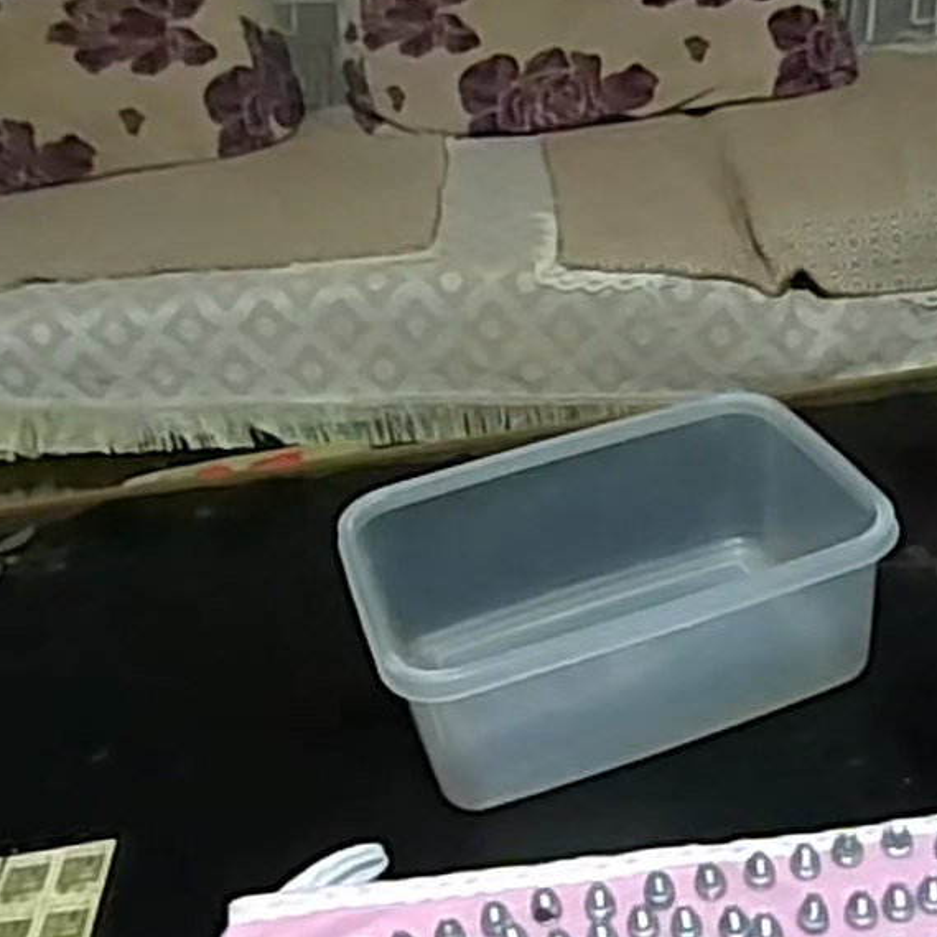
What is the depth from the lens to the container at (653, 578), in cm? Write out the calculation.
Opposite edges: (376, 671), (887, 500)
True span parallel to the image plane ≈ 26.9 cm
Apparent span = √((887 - 376)² + (671 - 500)²) = 539 px
Focal length ≈ 1250 px
Distance = focal length × true span / apparent span = 1250 × 26.9 / 539 = 62.4 cm
